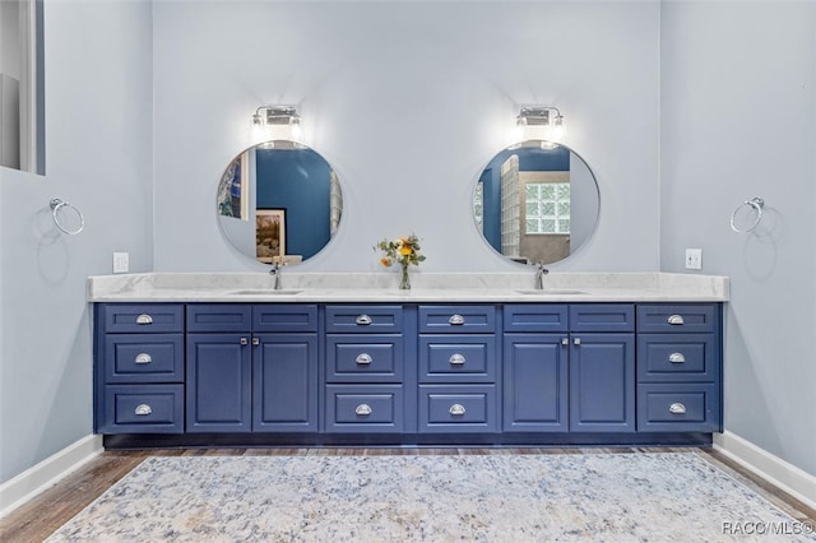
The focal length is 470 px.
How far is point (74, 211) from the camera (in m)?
2.287
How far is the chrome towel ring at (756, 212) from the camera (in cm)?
231.8
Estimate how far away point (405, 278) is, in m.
3.004
